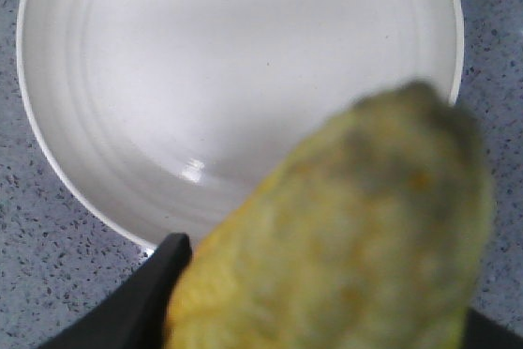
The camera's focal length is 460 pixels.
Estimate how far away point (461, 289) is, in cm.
6.3
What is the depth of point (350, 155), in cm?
6.4
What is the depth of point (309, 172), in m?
0.066
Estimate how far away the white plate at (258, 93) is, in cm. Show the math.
Actual size ≈ 19.0 cm
Opposite edges: (21, 93), (457, 93)
Size in pixels = 457 - 21 = 436 px
Distance = focal length · actual size / size in pixels = 460 · 19.0 / 436 = 20.0 cm
